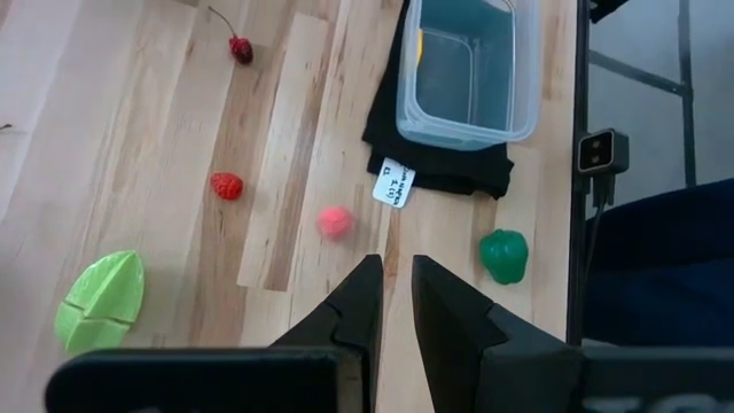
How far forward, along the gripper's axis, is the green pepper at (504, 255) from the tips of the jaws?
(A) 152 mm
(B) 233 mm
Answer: (B) 233 mm
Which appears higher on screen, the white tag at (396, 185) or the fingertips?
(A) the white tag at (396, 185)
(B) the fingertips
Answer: (A) the white tag at (396, 185)
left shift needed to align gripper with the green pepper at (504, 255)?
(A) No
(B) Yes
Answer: (A) No
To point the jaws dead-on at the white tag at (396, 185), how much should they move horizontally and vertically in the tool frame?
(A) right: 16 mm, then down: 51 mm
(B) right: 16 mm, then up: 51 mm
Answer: (A) right: 16 mm, then down: 51 mm
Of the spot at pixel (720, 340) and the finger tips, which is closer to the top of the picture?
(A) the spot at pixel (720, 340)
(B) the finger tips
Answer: (B) the finger tips
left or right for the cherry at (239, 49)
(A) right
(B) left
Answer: (B) left
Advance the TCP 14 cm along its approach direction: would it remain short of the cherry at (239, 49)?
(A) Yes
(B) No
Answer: (A) Yes
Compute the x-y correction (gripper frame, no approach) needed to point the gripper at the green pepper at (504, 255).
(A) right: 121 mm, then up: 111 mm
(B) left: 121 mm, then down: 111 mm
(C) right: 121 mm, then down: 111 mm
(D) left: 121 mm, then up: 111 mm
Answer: (C) right: 121 mm, then down: 111 mm
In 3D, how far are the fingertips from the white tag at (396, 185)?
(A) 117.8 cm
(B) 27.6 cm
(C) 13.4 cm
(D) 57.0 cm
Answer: (B) 27.6 cm
